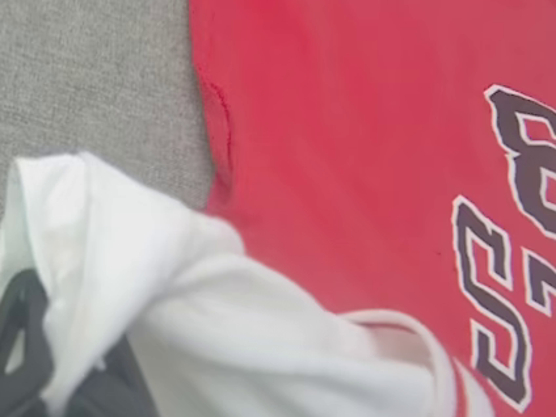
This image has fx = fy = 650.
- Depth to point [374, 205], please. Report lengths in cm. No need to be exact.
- 24 cm.
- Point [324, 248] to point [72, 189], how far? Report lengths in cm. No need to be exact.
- 12 cm.
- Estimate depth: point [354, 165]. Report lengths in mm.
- 243 mm.
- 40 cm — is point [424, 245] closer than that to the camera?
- Yes.
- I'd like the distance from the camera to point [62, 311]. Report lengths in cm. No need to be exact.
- 8 cm.
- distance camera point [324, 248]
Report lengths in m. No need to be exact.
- 0.21 m.
